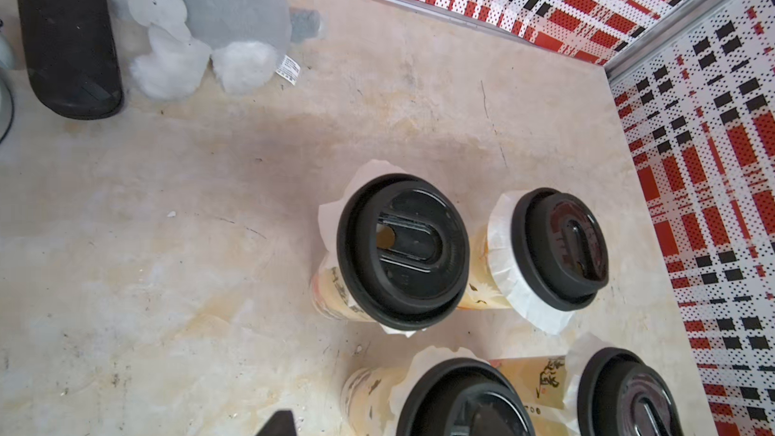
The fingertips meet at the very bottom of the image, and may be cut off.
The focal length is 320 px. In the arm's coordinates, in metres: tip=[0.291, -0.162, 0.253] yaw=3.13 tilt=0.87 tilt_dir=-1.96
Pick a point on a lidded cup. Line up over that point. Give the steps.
Lidded cup: at (433, 430)
Where the gripper would land: (282, 378)
Offset right in the image ≈ 0.052 m
Offset up in the image ≈ -0.014 m
Image right, in the arm's axes = (cos(yaw), sin(yaw)) = (cos(3.13), sin(3.13)) = (-1.000, 0.012)
Image up, in the arm's axes = (-sin(yaw), cos(yaw)) = (-0.012, -1.000)
Move = offset right · image right + offset up · image up = 0.052 · (-1.000, 0.012) + (-0.014) · (-0.012, -1.000) = (-0.052, 0.015) m
Target = tip + move = (0.291, -0.162) + (-0.052, 0.015) = (0.239, -0.147) m
Length of the move = √((-0.052)² + 0.015²) = 0.054 m
Lined up before moving (within 0.02 m)? 0.054 ≥ 0.02, so no
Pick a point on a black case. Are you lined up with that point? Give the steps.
Black case: at (68, 40)
Where the gripper would land: (282, 378)
Offset right in the image ≈ -0.206 m
Offset up in the image ≈ 0.262 m
Image right, in the arm's axes = (cos(yaw), sin(yaw)) = (cos(3.13), sin(3.13)) = (-1.000, 0.012)
Image up, in the arm's axes = (-sin(yaw), cos(yaw)) = (-0.012, -1.000)
Move = offset right · image right + offset up · image up = -0.206 · (-1.000, 0.012) + 0.262 · (-0.012, -1.000) = (0.203, -0.264) m
Target = tip + move = (0.291, -0.162) + (0.203, -0.264) = (0.494, -0.426) m
Length of the move = √(0.203² + (-0.264)²) = 0.333 m
Lined up (within 0.02 m)? 0.333 ≥ 0.02, so no
